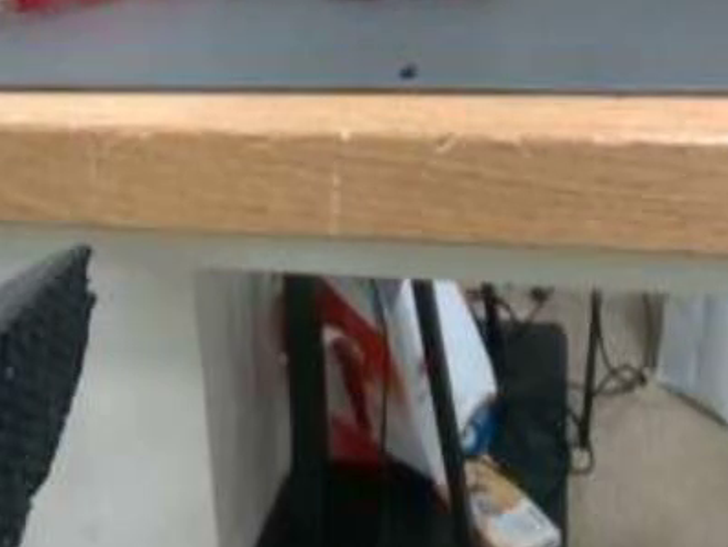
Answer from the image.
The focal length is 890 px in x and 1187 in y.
<question>In this image, which is closer: the point at (534, 267) or the point at (628, 516)? Use a full sentence.</question>
<answer>In the comparison between the point at (534, 267) and the point at (628, 516), the closer to the camera is the point at (534, 267).</answer>
<question>Kindly provide the distance between the point at (455, 109) and the point at (98, 151). No need to be exact. Use a full sentence.</question>
<answer>The estimated distance from the point at (98, 151) to the point at (455, 109) is 4 inches.</answer>
<question>For this image, is the point at (391, 177) less than 11 inches away from the camera? (Y/N)</question>
<answer>Y.</answer>
<question>From the camera, how far is the point at (121, 424)? No need to be exact. Use a full sentence.</question>
<answer>In camera coordinates, the point at (121, 424) has a depth of 45 inches.</answer>
<question>Depth of the point at (98, 151) from the viewer? No need to be exact. Use a full sentence.</question>
<answer>Looking through the camera, the point at (98, 151) is about 9 inches away.</answer>
<question>camera to the point at (455, 109) distance pls
No need to be exact. Use a full sentence.</question>
<answer>The camera's distance to the point at (455, 109) comes out to 9 inches.</answer>
<question>From this vantage point, how far off is the point at (628, 61)? No need to be exact. Use a full sentence.</question>
<answer>The point at (628, 61) sits 10 inches from the camera.</answer>
